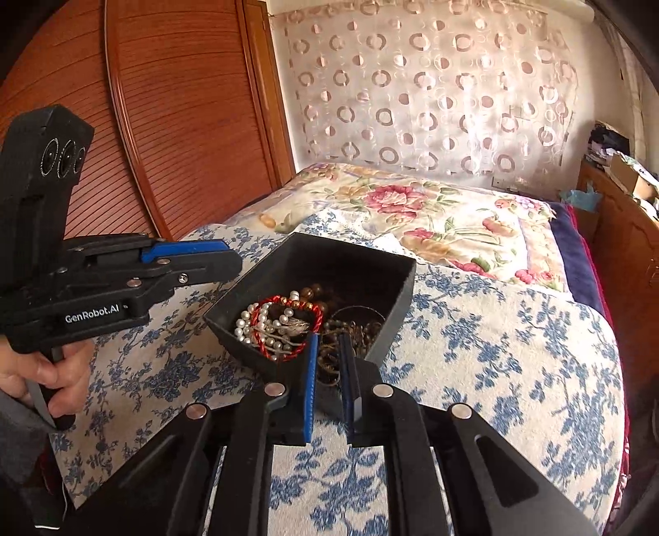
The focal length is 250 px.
What's the depth of the spot at (x=371, y=222) in this frame? A rough figure will do. Say it as you would aloud.

ninety-two centimetres

What's the camera's distance to the spot at (x=346, y=188)? A rough figure will do. Say it as you would aloud.

one hundred eighteen centimetres

Looking at this photo, what's the depth of the spot at (x=340, y=78)? A rough figure will do. Say it as you would aloud.

one hundred fifty-four centimetres

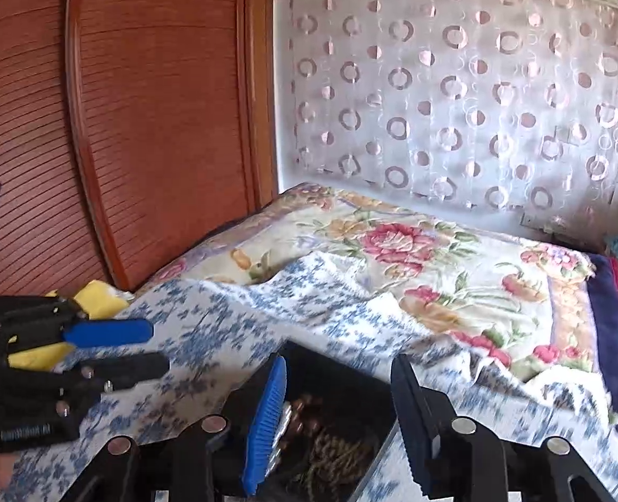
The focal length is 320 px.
What's the depth of the spot at (x=344, y=433) in this frame? A rough figure will do. Say it as you would aloud.

twenty-five centimetres

What's the camera's distance to the spot at (x=395, y=501)? A rough figure will do. Say it as you would aloud.

twenty centimetres

Looking at this photo, what's the depth of the spot at (x=105, y=67)? A rough figure will do. Say it as you would aloud.

sixty-seven centimetres

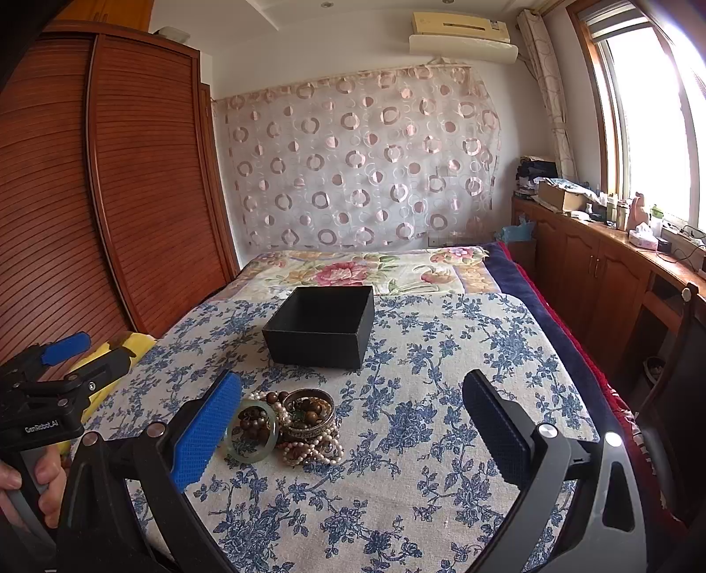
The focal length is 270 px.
What's the depth of the spot at (x=381, y=262) in this frame? A rough figure will do. Say it as you would aloud.

one hundred forty-two centimetres

What's the camera's distance to the spot at (x=176, y=338)? A rough figure will do. Say it as you would aloud.

forty-five centimetres

Looking at this photo, what's the depth of the spot at (x=478, y=346)? A rough figure will do. Say it as you would aloud.

thirty-four centimetres

